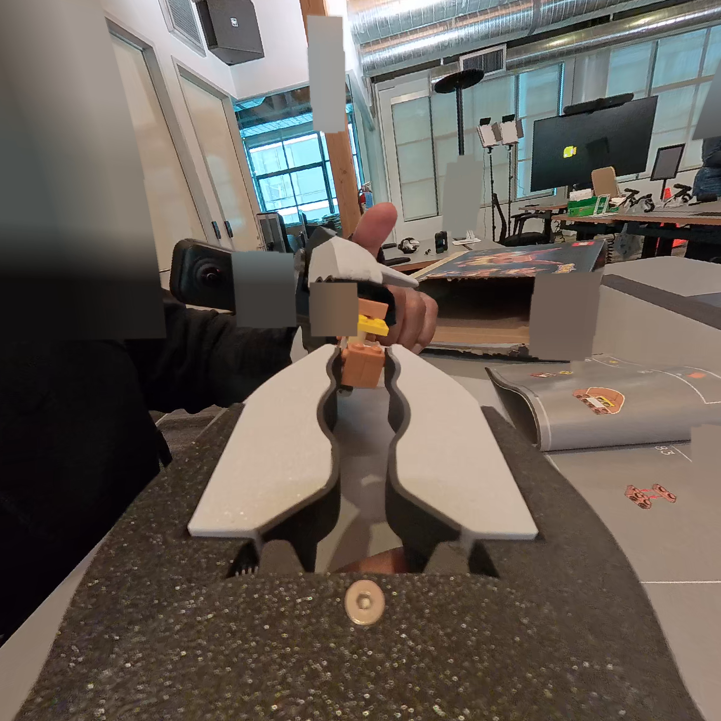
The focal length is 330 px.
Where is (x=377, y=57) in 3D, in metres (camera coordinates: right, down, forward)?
(0.203, -3.637, 4.197)

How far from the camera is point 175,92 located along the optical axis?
286.4cm

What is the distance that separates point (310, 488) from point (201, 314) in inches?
15.97

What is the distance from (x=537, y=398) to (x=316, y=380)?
0.197 metres

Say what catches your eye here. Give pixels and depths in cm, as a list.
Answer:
- brown brick model (362,369): 13.7 cm

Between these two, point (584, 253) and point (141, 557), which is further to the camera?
point (584, 253)

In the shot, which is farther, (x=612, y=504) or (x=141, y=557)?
(x=612, y=504)

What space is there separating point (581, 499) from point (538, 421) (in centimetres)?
17.4

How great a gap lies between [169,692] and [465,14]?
18.239 feet

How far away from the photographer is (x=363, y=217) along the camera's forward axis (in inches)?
8.79

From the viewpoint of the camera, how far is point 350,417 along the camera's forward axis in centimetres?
33.1

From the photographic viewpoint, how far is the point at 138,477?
30.3 cm

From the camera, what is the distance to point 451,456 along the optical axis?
0.078 meters

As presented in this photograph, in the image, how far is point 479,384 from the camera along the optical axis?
1.142 feet

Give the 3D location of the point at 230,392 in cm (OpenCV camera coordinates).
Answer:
(-14.6, 3.9, 37.5)

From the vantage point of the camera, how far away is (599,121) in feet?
14.168

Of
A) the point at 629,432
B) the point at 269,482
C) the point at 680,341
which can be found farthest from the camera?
the point at 680,341

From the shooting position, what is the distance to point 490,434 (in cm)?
8.4
